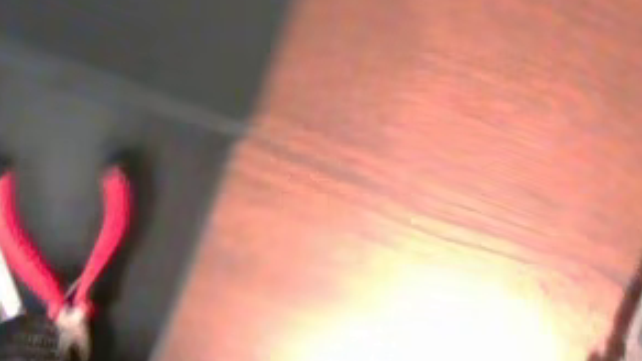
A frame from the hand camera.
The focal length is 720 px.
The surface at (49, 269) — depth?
38.7 cm.

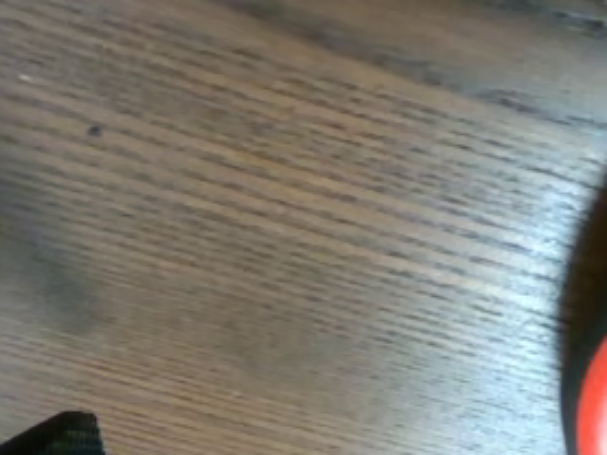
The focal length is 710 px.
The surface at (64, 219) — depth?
10.1 cm.

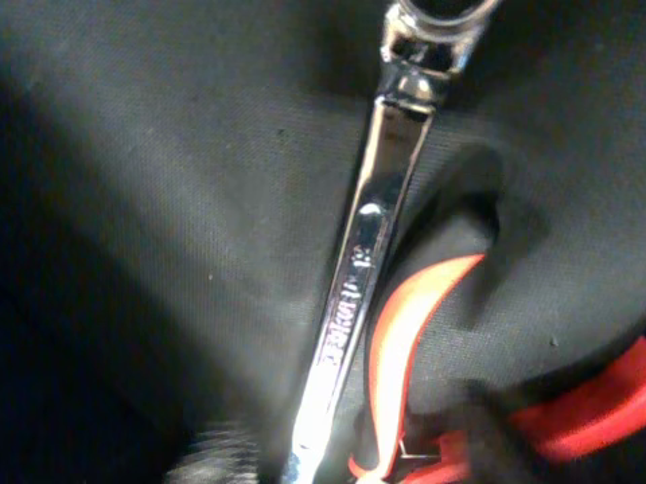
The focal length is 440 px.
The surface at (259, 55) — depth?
8.7 cm.

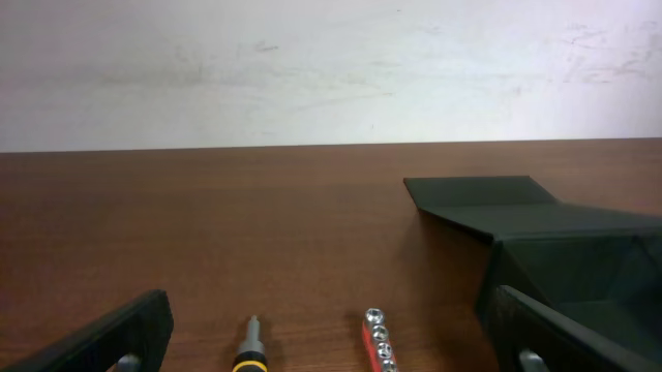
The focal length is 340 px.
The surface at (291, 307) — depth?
31.5 cm.

